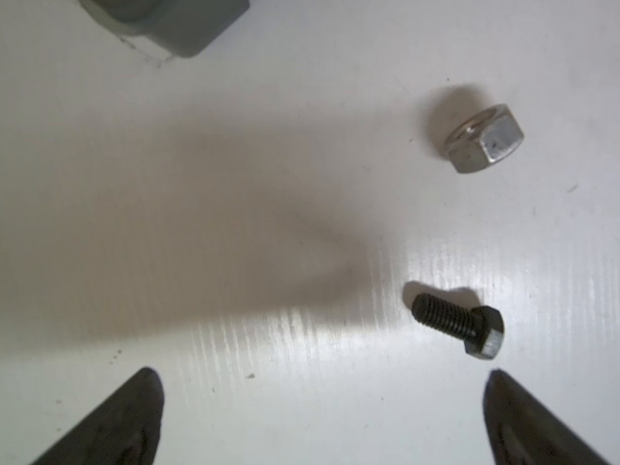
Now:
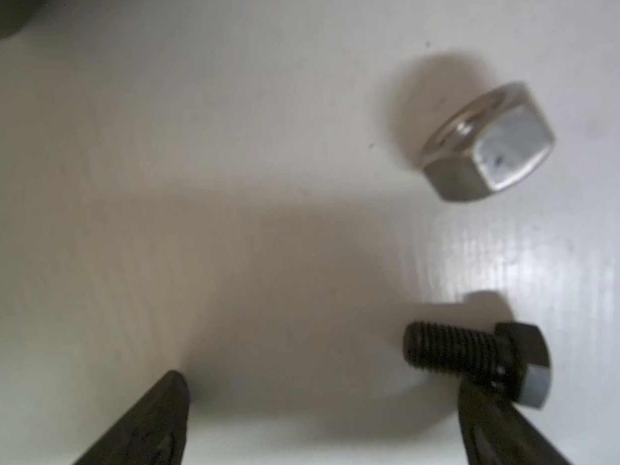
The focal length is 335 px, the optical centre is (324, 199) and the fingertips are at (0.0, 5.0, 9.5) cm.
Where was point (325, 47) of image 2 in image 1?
[385, 78]
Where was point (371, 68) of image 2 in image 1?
[412, 91]
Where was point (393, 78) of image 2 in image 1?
[425, 99]
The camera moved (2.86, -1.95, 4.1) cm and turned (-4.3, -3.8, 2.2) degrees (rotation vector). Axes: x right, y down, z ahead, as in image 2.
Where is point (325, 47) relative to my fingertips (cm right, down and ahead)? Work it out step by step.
Same point in image 1: (385, 78)
Lens distortion: small
Corrected for the turn = (385, 78) rotated by (4.3, 3.8, -2.2) degrees = (405, 44)
Shift in x = 405 - 325 = 80 px
Pixels from centre = 405 - 324 = 81 px
Depth = (focal length * move right - pixels from centre * move ahead) / shift = (335 * 2.86 - 81 * 4.1) / 80 = (958.1 - 332.1) / 80 = 626 / 80 = 7.8 cm
Right of the camera: about 0.0 cm
Down from the camera: about -3.3 cm
Offset = (right, down, depth) - fingertips = (0.0, -3.3, 7.8) - (0.0, 5.0, 9.5) = (0.0, -8.3, -1.7) cm
Would the fingertips close on that exact spot? no
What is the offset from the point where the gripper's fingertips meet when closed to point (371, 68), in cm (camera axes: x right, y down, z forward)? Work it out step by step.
Same point in image 1: (412, 91)
Lens distortion: small
Corrected for the turn = (412, 91) rotated by (4.3, 3.8, -2.2) degrees = (434, 56)
Shift in x = 434 - 371 = 63 px
Pixels from centre = 434 - 324 = 110 px
Depth = (focal length * move right - pixels from centre * move ahead) / shift = (335 * 2.86 - 110 * 4.1) / 63 = (958.1 - 451) / 63 = 507.1 / 63 = 8.0 cm
Right of the camera: about 1.1 cm
Down from the camera: about -2.9 cm
Offset = (right, down, depth) - fingertips = (1.1, -2.9, 8.0) - (0.0, 5.0, 9.5) = (1.1, -7.9, -1.5) cm
Would the fingertips close on that exact spot? no
